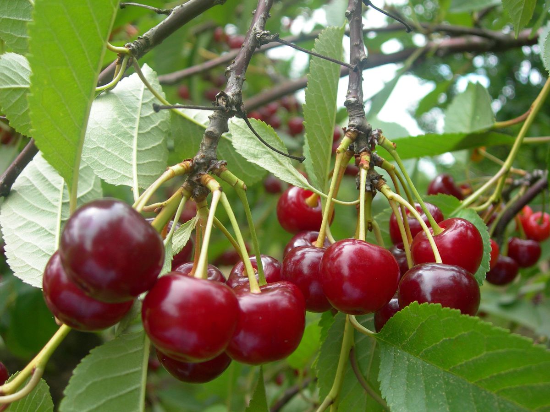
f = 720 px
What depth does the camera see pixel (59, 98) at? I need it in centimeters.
It's about 16.0 cm away.
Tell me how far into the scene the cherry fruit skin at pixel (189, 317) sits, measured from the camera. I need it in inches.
Close to 5.6 in.
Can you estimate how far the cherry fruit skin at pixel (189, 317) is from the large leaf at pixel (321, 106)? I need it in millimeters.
Just about 89 mm.
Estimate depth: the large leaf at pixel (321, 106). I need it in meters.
0.209 m, roughly.
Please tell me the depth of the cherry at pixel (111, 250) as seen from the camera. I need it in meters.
Somewhere near 0.140 m.
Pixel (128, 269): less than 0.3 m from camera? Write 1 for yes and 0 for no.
1
